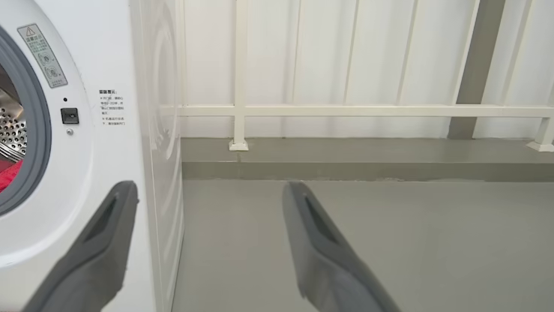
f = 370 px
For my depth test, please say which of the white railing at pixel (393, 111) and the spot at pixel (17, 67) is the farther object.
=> The white railing at pixel (393, 111) is farther.
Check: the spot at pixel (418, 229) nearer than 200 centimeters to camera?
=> yep
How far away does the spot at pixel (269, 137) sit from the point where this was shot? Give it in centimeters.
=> 162.7 centimeters or so.
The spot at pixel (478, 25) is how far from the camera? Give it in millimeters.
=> 1547 millimeters, roughly.
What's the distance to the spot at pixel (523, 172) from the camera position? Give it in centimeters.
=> I'd estimate 150.5 centimeters.
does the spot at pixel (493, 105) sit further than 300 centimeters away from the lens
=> nope
